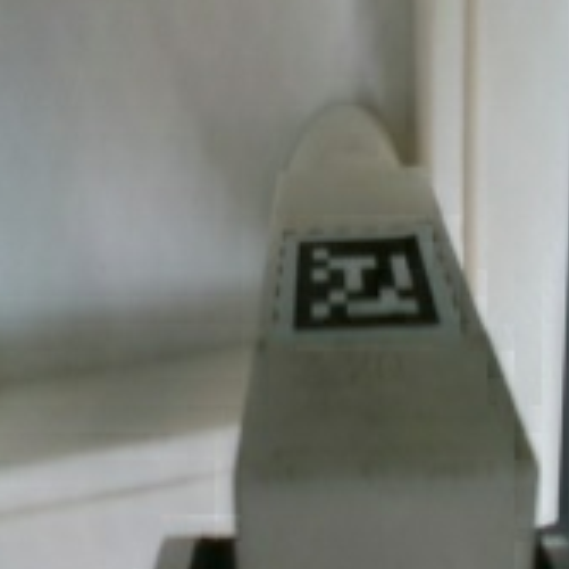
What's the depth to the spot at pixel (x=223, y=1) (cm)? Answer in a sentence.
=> The z-distance from the camera to the spot at pixel (x=223, y=1) is 13.3 cm.
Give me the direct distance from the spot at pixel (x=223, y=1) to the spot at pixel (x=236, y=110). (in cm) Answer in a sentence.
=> As the crow flies, the spot at pixel (x=223, y=1) to the spot at pixel (x=236, y=110) is 1.5 cm.
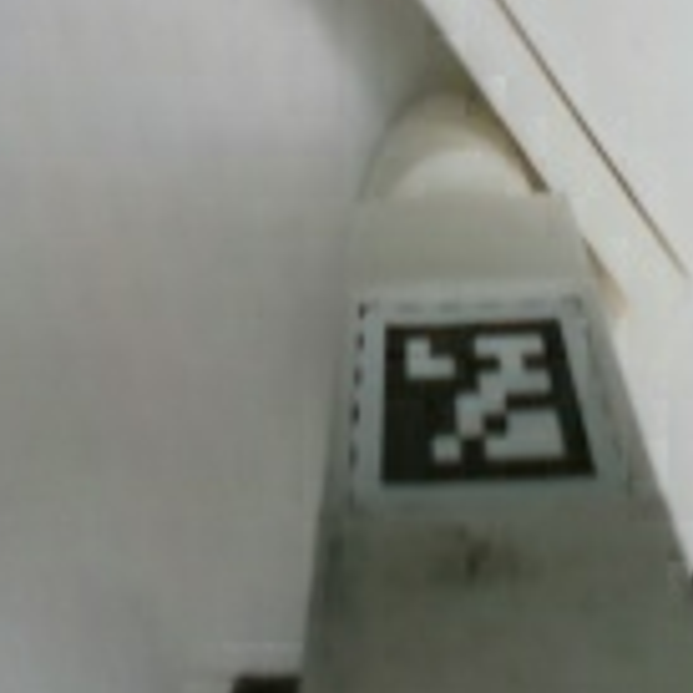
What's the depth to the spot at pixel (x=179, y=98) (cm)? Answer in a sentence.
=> The z-distance from the camera to the spot at pixel (x=179, y=98) is 14.3 cm.
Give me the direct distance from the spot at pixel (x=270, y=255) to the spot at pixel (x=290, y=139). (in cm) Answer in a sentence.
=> As the crow flies, the spot at pixel (x=270, y=255) to the spot at pixel (x=290, y=139) is 1.3 cm.
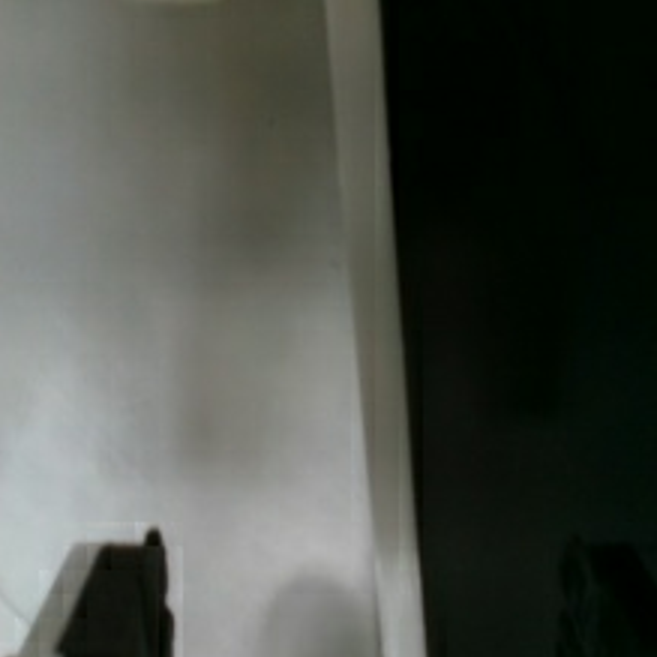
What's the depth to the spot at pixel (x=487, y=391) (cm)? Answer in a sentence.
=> The z-distance from the camera to the spot at pixel (x=487, y=391) is 10.0 cm.
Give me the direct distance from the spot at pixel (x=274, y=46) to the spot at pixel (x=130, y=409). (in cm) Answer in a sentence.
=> As the crow flies, the spot at pixel (x=274, y=46) to the spot at pixel (x=130, y=409) is 5.2 cm.
